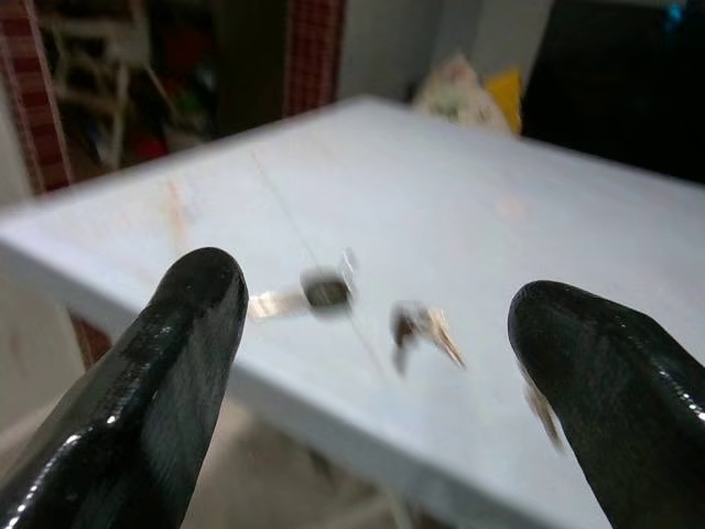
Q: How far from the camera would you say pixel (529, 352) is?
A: 9.8 cm
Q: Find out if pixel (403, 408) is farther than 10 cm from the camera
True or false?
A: true
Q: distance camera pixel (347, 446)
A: 28.2 cm
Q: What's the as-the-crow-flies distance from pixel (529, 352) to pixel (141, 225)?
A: 42.5 cm
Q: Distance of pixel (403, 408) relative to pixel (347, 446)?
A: 4.3 cm
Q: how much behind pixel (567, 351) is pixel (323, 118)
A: 77.7 cm
